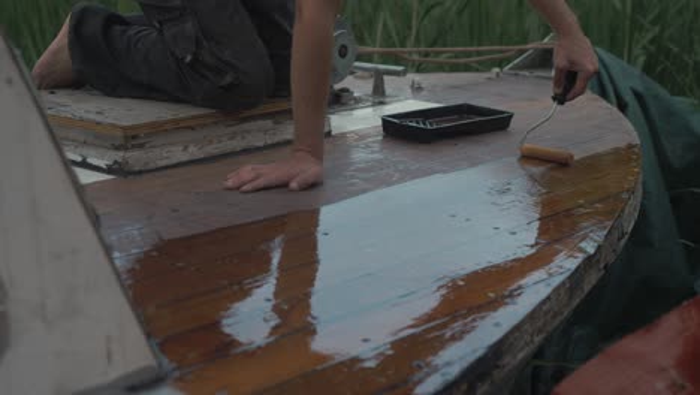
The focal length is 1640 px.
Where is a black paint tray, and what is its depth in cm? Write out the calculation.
Location: (444, 121)
Endpoints: (382, 126), (512, 117)
Apparent size = √((512 - 382)² + (126 - 117)²) = 130 px
Real size ≈ 27.0 cm
Depth = focal length × real size / apparent size = 1640 × 27.0 / 130 = 340.6 cm
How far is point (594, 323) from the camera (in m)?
3.483
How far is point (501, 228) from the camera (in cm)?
273.3
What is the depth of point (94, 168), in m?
3.080
